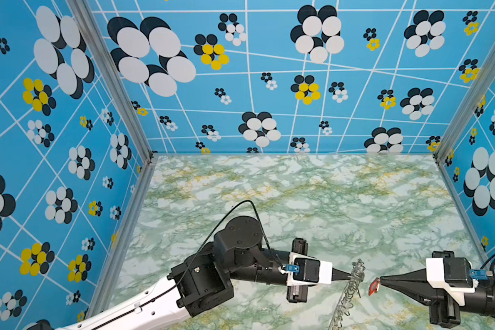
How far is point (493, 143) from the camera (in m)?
0.979
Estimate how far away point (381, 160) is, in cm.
120.6
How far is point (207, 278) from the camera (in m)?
0.477
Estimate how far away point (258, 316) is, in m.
0.840
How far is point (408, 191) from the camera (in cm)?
110.8
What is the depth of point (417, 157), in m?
1.206
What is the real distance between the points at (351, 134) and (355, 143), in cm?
5.5
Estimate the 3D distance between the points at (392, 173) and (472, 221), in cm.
31.2
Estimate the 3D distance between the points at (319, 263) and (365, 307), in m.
0.530
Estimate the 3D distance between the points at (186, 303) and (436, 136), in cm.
112.3
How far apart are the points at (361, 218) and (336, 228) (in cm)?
10.0
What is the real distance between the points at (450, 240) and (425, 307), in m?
0.253
